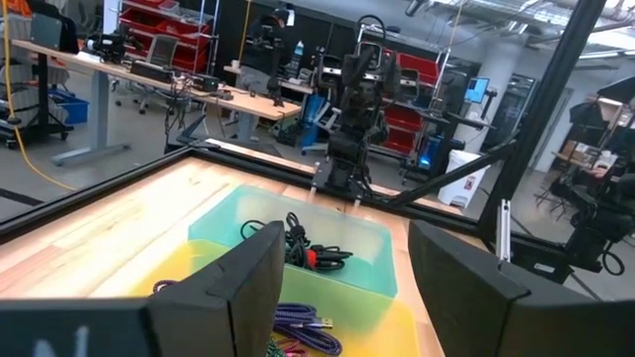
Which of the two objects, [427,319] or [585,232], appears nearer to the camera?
[427,319]

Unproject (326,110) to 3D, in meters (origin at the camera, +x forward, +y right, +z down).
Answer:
(4.022, 0.085, -0.887)

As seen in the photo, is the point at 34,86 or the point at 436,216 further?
the point at 34,86

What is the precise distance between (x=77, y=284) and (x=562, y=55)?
864 millimetres

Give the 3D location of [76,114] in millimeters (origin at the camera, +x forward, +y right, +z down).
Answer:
(3086, -2361, -651)

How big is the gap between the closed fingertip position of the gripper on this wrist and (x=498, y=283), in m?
0.052

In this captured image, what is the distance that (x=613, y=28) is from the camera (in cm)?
392.8

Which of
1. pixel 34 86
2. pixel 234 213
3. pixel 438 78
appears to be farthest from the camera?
pixel 438 78

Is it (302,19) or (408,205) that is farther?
(302,19)

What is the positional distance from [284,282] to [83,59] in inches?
98.95

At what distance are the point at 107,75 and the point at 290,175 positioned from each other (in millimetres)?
2583

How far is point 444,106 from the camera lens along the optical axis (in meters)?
3.789

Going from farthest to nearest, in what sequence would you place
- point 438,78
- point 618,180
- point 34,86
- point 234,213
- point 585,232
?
point 438,78 > point 34,86 > point 585,232 > point 618,180 > point 234,213

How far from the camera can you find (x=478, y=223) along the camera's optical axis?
75.9 cm

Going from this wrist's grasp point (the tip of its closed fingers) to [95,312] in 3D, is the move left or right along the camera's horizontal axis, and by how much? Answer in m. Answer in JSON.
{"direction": "left", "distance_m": 0.035}

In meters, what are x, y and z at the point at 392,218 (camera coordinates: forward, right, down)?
(0.735, 0.165, 0.085)

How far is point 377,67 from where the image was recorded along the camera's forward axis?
59.0 cm

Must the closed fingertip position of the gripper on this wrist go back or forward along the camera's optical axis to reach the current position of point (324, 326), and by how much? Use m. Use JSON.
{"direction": "forward", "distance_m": 0.241}

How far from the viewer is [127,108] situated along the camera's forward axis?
4.165 m

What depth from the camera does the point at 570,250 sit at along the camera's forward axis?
0.752m

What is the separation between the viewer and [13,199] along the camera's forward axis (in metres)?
1.891

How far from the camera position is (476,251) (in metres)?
0.082

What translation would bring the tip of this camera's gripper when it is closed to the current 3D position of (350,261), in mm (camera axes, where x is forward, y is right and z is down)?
(409, 39, 110)

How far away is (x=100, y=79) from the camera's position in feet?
8.371

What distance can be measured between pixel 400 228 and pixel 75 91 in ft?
13.069

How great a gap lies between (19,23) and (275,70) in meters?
1.735

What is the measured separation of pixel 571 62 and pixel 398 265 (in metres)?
0.522
